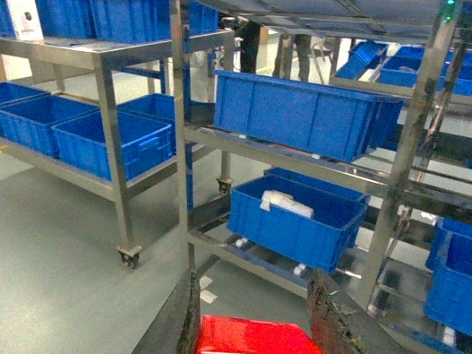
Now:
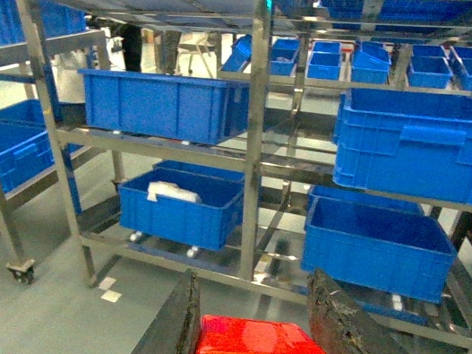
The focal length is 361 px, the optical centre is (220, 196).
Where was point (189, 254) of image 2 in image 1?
[296, 272]
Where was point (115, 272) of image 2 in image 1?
[212, 273]
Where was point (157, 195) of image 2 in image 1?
[270, 205]
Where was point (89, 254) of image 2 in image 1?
[192, 251]
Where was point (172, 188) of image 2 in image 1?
[287, 200]
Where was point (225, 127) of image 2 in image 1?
[362, 144]
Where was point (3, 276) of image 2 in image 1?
[113, 257]
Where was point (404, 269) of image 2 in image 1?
out of view
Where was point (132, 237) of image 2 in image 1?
[237, 243]
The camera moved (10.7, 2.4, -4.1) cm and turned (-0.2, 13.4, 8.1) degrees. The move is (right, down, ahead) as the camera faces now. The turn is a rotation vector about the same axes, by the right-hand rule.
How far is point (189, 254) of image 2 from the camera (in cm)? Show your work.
Match in image 1: (296, 272)
Lens distortion: small
With the camera's turn undone = (296, 272) rotated by (0.2, -13.4, -8.1) degrees = (220, 264)
Shift in x = 220 - 189 = 31 px
Pixels from centre = 220 - 220 = 0 px
Depth = (focal length · move right - pixels from centre · move ahead) / shift = (361 · 10.7 - 0 · (-4.1)) / 31 = (3862.7 - 0) / 31 = 3862.7 / 31 = 124.6 cm
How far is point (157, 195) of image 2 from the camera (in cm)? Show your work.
Match in image 1: (270, 205)
Lens distortion: small
With the camera's turn undone = (270, 205) rotated by (0.2, -13.4, -8.1) degrees = (186, 203)
Shift in x = 186 - 157 = 29 px
Pixels from centre = 186 - 220 = -34 px
Depth = (focal length · move right - pixels from centre · move ahead) / shift = (361 · 10.7 - (-34) · (-4.1)) / 29 = (3862.7 - 139.4) / 29 = 3723.3 / 29 = 128.4 cm
